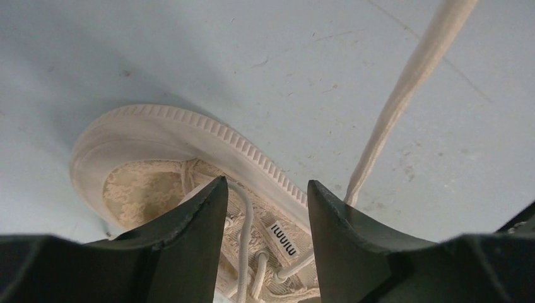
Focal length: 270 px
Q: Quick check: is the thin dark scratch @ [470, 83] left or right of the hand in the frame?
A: Right.
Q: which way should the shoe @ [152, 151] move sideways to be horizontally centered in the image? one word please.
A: Right.
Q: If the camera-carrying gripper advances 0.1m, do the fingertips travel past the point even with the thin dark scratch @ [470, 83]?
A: Yes.
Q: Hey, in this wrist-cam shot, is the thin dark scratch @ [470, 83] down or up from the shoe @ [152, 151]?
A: Up.
